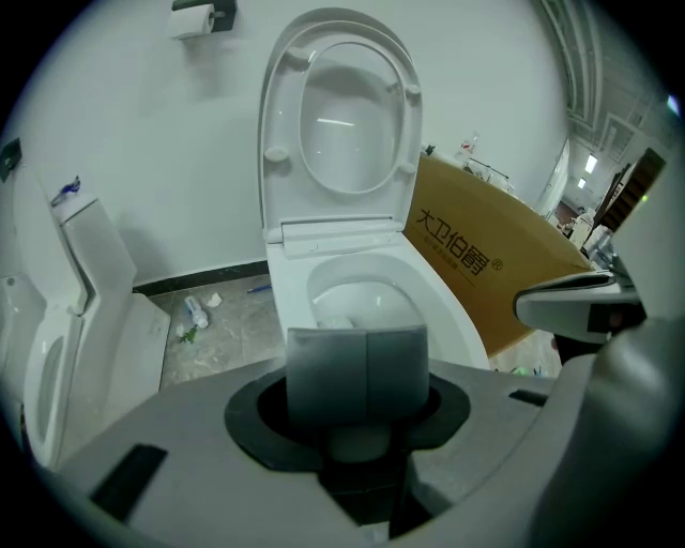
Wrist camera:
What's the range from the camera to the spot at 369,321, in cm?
49.8
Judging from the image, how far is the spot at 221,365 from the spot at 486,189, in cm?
112.0
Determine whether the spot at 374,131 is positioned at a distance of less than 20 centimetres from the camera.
No
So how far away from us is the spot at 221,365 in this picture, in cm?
49.3
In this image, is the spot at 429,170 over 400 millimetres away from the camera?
Yes
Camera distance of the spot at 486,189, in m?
0.370
